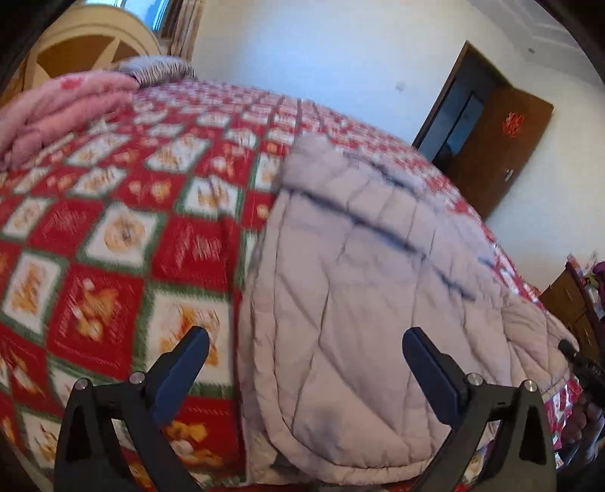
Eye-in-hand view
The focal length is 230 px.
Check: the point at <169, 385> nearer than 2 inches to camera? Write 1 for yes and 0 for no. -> 0
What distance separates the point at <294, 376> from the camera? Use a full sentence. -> The z-distance from the camera to the point at <294, 376> is 145 millimeters.
